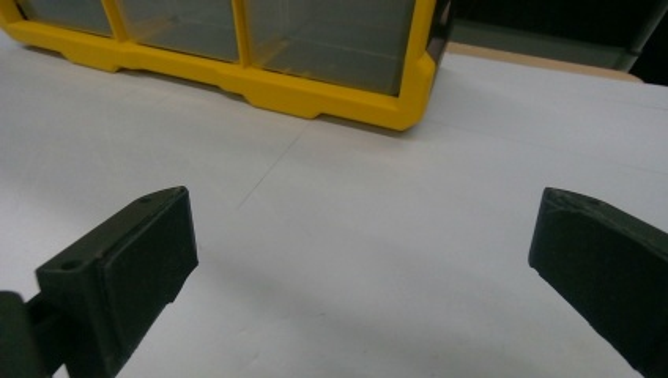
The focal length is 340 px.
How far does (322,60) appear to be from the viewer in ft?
0.765

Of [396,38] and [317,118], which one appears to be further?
[317,118]

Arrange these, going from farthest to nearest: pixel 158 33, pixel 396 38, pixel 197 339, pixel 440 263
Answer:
pixel 158 33, pixel 396 38, pixel 440 263, pixel 197 339

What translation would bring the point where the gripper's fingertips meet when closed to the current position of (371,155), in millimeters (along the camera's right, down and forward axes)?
(16, -29, 113)

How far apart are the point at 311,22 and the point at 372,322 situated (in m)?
0.182

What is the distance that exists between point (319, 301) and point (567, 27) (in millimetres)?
1522

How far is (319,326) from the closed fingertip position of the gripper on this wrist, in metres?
0.059

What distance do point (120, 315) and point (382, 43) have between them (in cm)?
20.0

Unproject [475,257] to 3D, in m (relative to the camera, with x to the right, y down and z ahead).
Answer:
(0.070, 0.034, 0.168)

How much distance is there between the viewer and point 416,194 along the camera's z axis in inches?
7.86

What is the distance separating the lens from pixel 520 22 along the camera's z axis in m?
1.281

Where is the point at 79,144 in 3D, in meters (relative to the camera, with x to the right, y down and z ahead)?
(-0.168, -0.029, 0.224)

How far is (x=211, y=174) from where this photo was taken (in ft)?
0.680

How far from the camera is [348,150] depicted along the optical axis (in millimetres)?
228

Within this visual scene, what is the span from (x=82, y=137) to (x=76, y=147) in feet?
0.036

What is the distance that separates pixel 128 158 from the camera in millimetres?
215

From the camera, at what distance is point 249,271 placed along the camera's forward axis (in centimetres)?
15.8

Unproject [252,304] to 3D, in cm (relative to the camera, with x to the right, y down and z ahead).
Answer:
(-3.4, 4.9, 14.5)

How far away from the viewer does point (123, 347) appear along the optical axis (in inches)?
2.41

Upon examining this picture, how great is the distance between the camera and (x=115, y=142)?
0.744ft

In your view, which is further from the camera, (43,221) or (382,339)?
(43,221)

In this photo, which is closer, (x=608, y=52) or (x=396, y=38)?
(x=396, y=38)

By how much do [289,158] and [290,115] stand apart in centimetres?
5.1

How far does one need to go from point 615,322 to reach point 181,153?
22.3cm

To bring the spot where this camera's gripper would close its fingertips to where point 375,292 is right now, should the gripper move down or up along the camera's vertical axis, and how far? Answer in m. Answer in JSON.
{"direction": "down", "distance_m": 0.039}

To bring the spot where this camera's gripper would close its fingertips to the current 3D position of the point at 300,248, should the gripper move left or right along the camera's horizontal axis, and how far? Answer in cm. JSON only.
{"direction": "left", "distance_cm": 2.5}

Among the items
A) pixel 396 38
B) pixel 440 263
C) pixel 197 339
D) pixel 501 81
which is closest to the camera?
pixel 197 339
